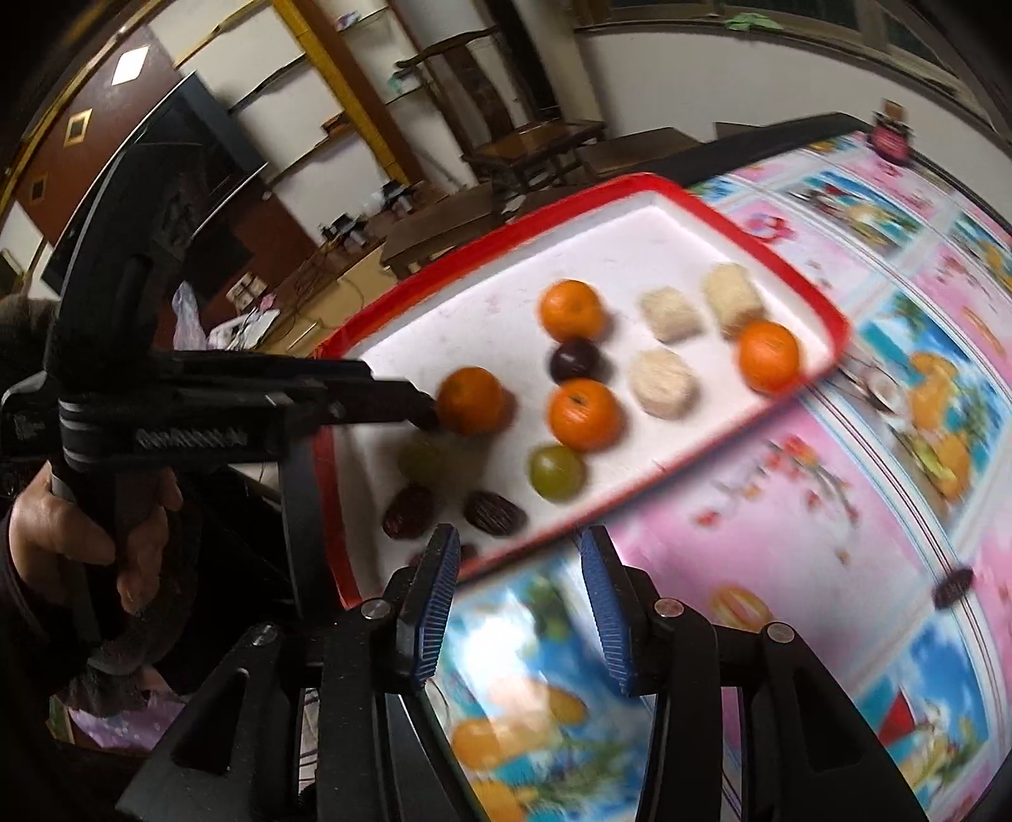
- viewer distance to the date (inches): 7
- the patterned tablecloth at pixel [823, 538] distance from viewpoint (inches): 5
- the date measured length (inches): 1
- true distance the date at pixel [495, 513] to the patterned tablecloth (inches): 6
